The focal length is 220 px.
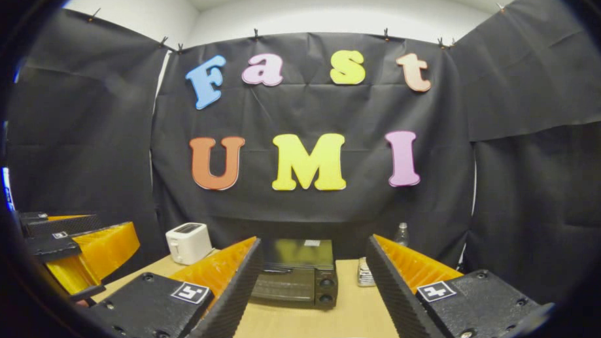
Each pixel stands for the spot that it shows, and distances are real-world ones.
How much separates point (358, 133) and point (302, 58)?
0.574m

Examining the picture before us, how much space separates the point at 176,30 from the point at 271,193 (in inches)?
54.29

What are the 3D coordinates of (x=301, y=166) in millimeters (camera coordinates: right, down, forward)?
(3, -14, 1000)

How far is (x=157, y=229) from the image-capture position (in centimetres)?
83.2

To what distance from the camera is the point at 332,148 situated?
99.1cm

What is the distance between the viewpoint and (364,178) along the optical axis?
3.155ft

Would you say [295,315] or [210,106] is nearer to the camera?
[295,315]

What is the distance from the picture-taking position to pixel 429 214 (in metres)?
0.911

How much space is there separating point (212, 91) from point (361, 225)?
1.091 meters

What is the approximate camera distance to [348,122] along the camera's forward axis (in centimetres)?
100.0

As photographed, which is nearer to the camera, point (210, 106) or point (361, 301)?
point (361, 301)

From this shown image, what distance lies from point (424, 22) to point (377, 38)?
1.928ft

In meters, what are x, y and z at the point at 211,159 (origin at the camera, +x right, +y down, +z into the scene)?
(-0.448, -0.048, 0.989)

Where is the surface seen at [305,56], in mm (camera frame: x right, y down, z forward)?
(21, -714, 1022)

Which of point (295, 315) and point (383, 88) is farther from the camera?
point (383, 88)

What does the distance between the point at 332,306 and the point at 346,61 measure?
4.188 feet

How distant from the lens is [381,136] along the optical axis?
3.189 feet

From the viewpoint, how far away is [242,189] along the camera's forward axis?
3.325ft

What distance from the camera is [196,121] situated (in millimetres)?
967

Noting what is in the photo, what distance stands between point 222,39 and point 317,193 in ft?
4.037

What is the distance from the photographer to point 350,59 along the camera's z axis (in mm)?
1014
